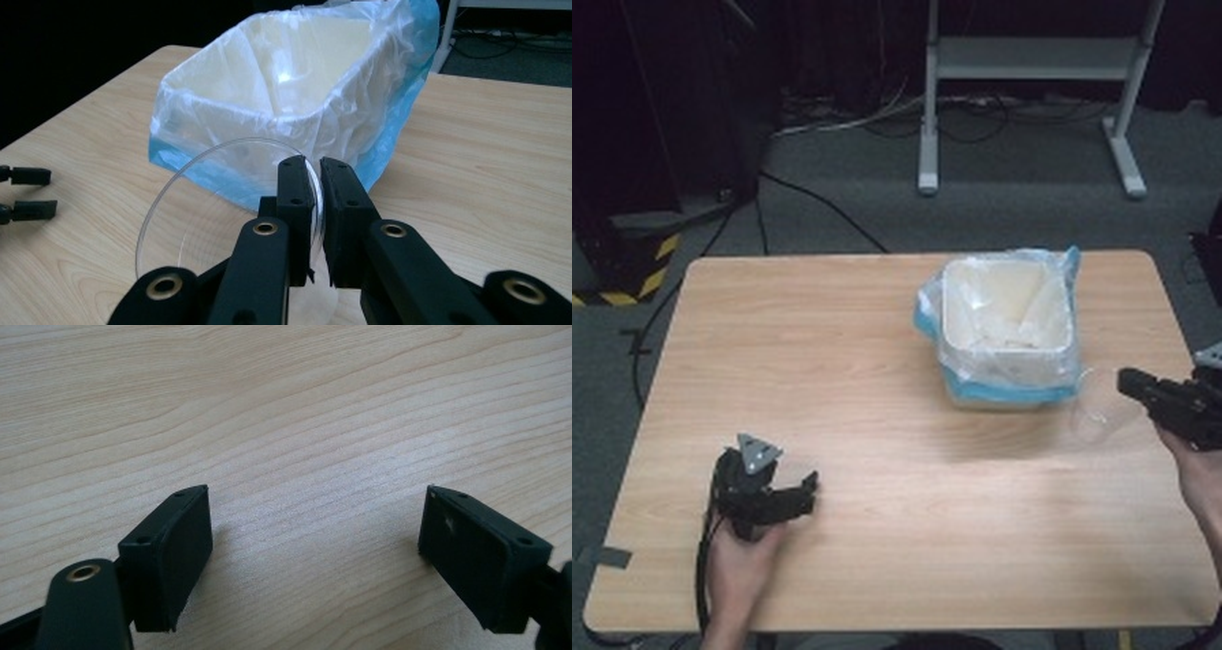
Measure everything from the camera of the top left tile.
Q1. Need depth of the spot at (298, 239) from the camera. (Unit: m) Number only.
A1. 0.080

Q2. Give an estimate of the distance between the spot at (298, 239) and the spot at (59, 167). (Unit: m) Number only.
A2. 0.495

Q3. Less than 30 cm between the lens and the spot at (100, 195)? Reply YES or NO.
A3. NO

